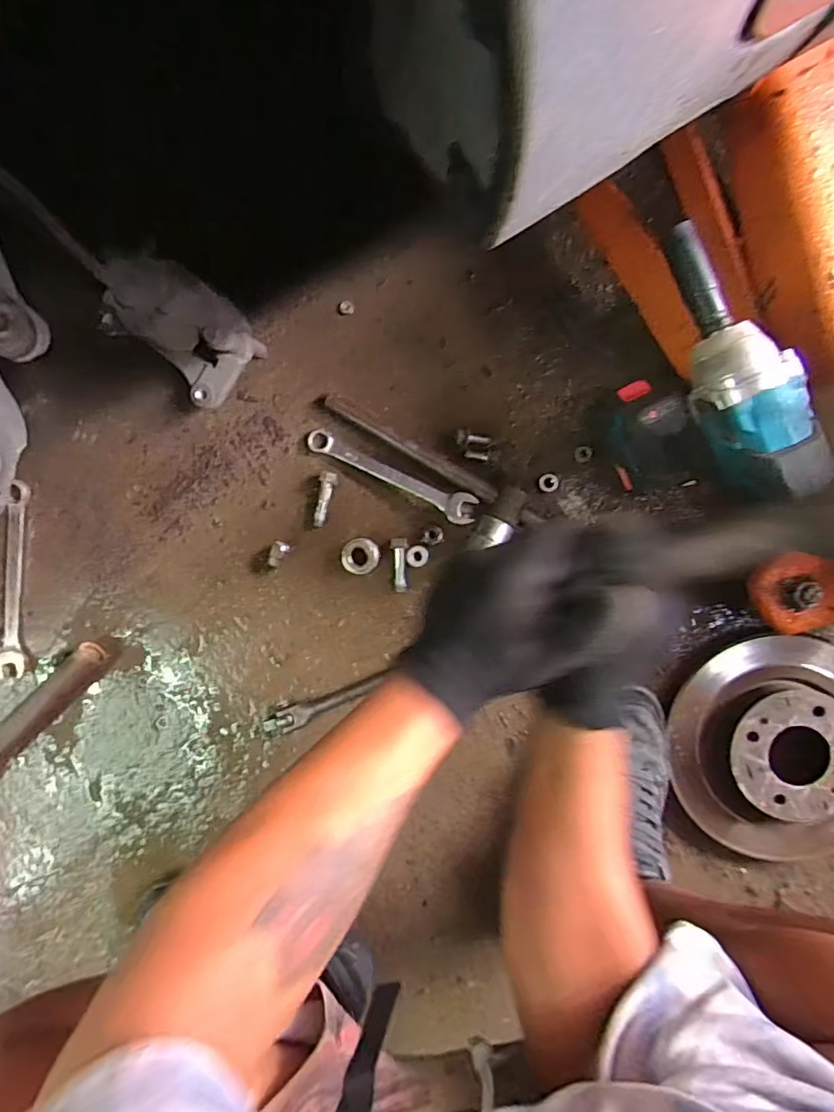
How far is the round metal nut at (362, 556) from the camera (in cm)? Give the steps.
Endpoints: (339, 556), (380, 556)
Actual size ~ 4.6 cm
Size in the image = 380 - 339 = 41 px
Focal length ~ 530 px
Depth = focal length * actual size / size in the image = 530 * 4.6 / 41 = 59.5 cm
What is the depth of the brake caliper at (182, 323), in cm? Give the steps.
Endpoints: (102, 262), (239, 378)
Actual size ~ 17.9 cm
Size in the image = sqrt((239 - 102)**2 + (378 - 262)**2) = 180 px
Depth = focal length * actual size / size in the image = 530 * 17.9 / 180 = 52.7 cm
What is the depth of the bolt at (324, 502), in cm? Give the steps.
Endpoints: (329, 471), (321, 527)
Actual size ~ 6.5 cm
Size in the image = sqrt((329 - 321)**2 + (527 - 471)**2) = 57 px
Depth = focal length * actual size / size in the image = 530 * 6.5 / 57 = 60.4 cm
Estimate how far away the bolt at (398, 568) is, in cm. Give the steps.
Endpoints: (398, 538), (398, 593)
Actual size ~ 6.3 cm
Size in the image = 593 - 538 = 55 px
Depth = focal length * actual size / size in the image = 530 * 6.3 / 55 = 60.7 cm
